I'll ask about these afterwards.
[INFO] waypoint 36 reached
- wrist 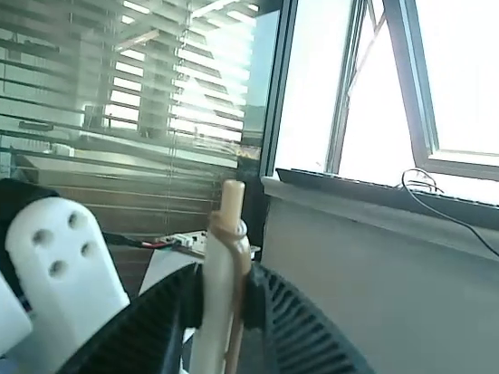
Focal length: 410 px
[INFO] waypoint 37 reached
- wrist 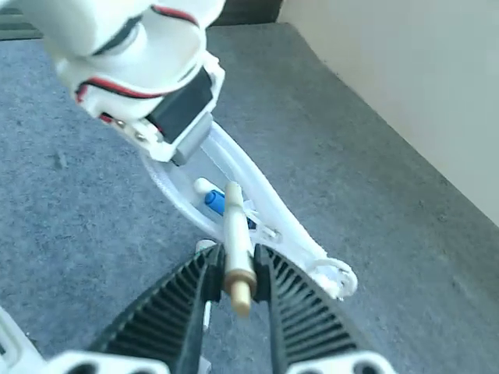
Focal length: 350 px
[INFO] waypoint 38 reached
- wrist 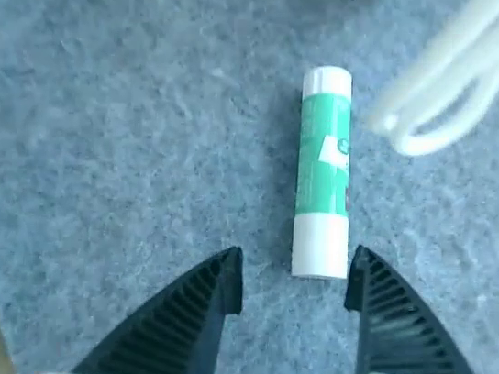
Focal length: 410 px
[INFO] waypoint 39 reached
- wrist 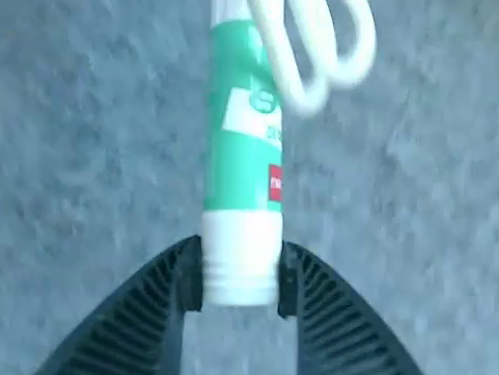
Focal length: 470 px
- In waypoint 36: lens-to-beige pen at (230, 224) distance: 0.119 meters
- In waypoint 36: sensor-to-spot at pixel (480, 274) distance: 0.449 meters
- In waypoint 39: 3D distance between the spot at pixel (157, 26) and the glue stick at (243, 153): 0.114 meters
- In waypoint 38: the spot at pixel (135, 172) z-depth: 0.172 meters
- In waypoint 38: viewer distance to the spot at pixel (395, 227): 0.160 meters
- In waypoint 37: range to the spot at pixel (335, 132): 0.518 meters
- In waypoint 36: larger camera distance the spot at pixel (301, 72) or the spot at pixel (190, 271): the spot at pixel (301, 72)
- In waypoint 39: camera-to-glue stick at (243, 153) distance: 0.119 meters
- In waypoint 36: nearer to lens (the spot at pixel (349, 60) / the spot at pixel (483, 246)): the spot at pixel (483, 246)
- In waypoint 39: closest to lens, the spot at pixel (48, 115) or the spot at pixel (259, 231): the spot at pixel (259, 231)
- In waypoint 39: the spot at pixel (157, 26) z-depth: 0.205 meters
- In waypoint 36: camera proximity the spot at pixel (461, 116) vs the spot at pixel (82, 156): the spot at pixel (82, 156)
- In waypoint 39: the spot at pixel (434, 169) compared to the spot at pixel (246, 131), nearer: the spot at pixel (246, 131)
